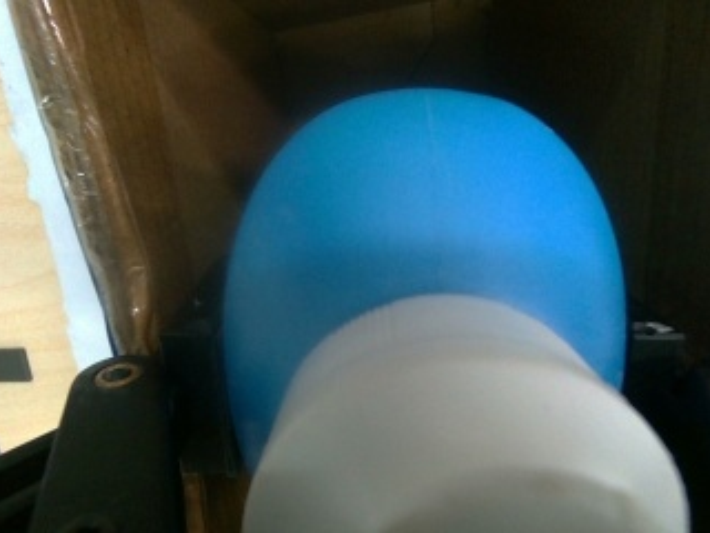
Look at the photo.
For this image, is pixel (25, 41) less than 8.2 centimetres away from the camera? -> Yes
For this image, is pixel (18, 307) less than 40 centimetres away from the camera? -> Yes
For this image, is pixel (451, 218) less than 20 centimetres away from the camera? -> Yes
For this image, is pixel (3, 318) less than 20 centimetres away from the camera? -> No
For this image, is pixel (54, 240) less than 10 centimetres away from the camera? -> No
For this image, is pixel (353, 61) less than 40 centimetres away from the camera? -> Yes
